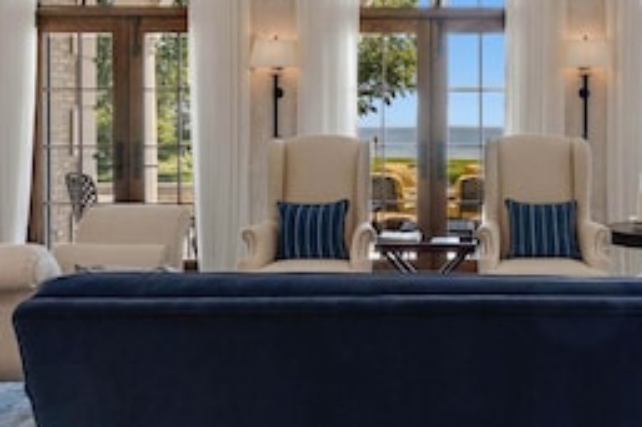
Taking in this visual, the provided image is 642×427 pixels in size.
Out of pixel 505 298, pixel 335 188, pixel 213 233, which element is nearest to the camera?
pixel 505 298

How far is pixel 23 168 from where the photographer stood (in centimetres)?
615

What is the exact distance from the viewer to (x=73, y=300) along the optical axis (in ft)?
6.75

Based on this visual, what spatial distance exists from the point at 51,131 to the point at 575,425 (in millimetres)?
5279

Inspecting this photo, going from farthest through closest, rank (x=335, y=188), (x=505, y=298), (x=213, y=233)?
(x=213, y=233) → (x=335, y=188) → (x=505, y=298)

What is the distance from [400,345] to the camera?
207cm

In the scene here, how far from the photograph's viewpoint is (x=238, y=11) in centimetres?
600

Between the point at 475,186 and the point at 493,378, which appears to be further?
the point at 475,186

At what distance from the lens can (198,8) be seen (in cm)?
600

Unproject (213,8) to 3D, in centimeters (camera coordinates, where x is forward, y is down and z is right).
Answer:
(598, -150, -78)

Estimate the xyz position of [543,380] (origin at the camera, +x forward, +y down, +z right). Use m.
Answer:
(2.09, 0.40, 0.54)

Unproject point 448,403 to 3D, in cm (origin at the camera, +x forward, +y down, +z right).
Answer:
(211, 45, 31)

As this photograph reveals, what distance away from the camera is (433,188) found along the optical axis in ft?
21.1

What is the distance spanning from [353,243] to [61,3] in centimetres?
322

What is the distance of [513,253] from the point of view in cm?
493

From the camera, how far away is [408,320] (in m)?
2.05

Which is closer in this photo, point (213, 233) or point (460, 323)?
point (460, 323)

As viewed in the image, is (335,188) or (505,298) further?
(335,188)

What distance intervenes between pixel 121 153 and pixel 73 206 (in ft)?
1.79

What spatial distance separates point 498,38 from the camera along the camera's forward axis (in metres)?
6.28

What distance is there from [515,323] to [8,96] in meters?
4.99

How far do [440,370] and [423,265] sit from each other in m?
3.89

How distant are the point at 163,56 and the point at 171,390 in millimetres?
4659
